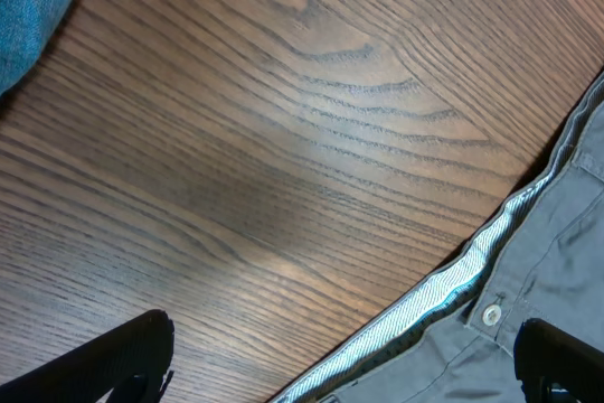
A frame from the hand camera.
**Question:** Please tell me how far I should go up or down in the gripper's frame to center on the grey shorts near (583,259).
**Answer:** 8.5cm down.

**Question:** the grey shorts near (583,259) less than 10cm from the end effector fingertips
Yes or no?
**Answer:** No.

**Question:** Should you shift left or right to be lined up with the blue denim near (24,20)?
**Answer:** left

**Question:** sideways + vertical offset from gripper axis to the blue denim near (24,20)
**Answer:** 11.6cm left, 7.4cm up.

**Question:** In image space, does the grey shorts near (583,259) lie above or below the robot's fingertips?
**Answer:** Above.

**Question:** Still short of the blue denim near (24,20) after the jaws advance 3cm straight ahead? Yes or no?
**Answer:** Yes.

